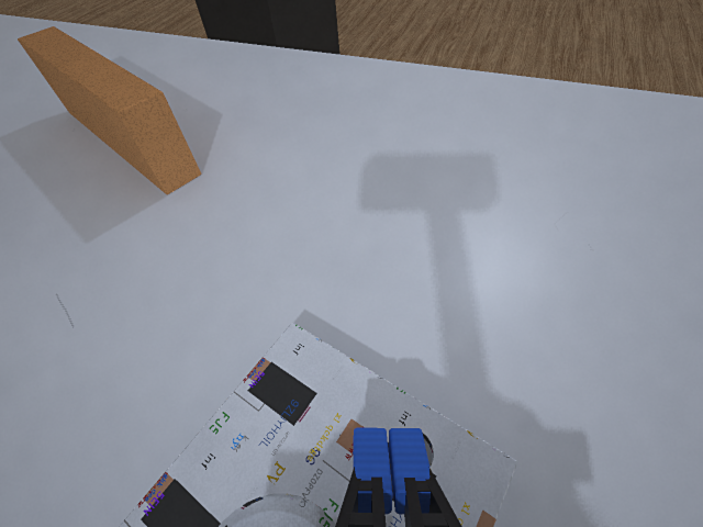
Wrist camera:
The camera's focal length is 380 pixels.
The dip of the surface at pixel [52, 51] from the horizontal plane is 0 degrees.
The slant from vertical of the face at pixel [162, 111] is 0 degrees.
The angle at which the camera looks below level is 52 degrees.
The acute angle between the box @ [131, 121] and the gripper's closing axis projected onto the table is 42 degrees.
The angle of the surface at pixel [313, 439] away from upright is 90 degrees.
